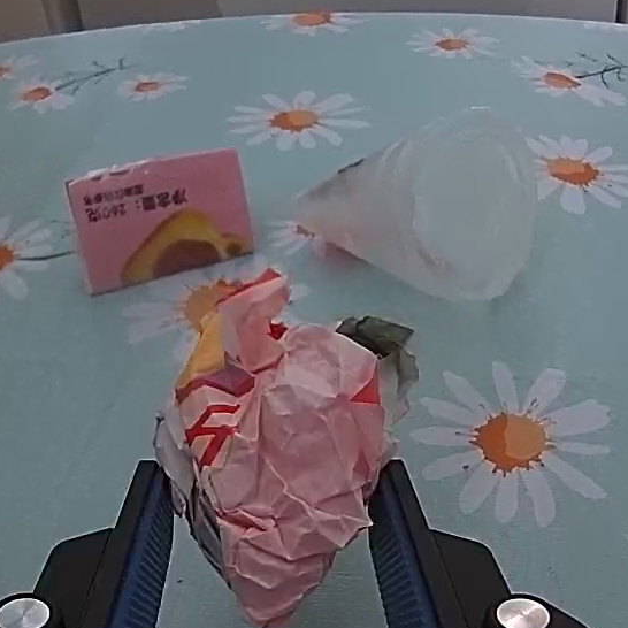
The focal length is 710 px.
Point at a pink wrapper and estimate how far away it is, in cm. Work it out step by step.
Position in the image: (281, 431)
Edges: (195, 530), (354, 343)
Apparent size = sqrt((354 - 195)**2 + (530 - 343)**2) = 245 px
Real size ~ 3.8 cm
Distance from the camera = focal length * real size / apparent size = 710 * 3.8 / 245 = 11.0 cm
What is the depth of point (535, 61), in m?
0.37
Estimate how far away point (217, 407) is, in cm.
11.2
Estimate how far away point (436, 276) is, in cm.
20.8
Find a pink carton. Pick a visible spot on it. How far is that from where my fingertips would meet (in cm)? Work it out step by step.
Where the fingertips would meet: at (261, 504), depth ~ 12.9 cm
Pink carton: at (153, 219), depth ~ 24.0 cm
Ahead = object depth - fingertip depth = 24.0 - 12.9 = 11.1 cm
Right of the fingertips ~ -3.6 cm
Down from the fingertips ~ -6.7 cm
Straight-line distance = sqrt(ahead**2 + right**2 + down**2) = sqrt(11.1**2 + (-3.6)**2 + (-6.7)**2) = 13.5 cm
